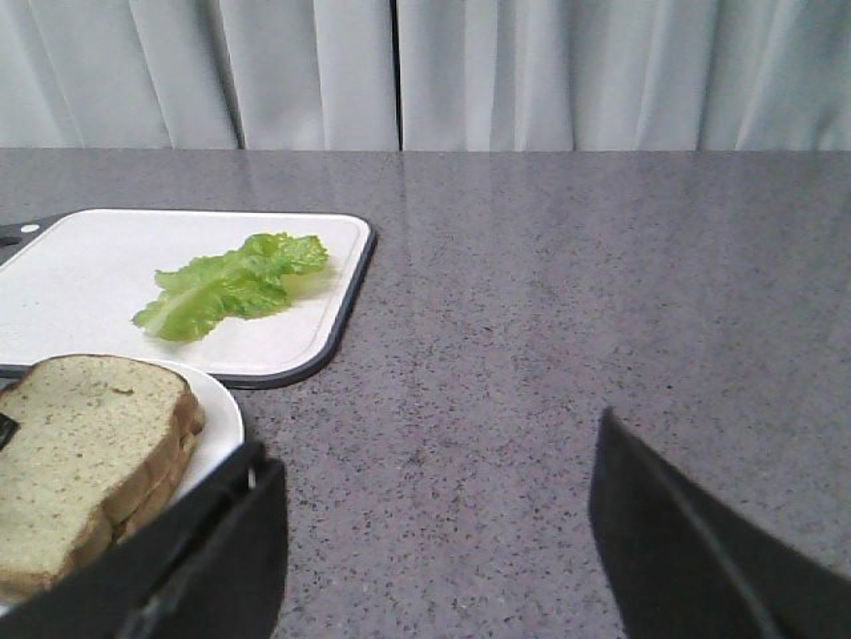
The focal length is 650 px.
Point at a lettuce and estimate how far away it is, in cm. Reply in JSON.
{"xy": [237, 282], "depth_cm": 49.7}
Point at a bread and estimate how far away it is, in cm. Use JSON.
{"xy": [96, 458], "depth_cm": 32.2}
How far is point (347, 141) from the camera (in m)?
0.78
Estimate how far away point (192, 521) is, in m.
0.09
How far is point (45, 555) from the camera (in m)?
0.28
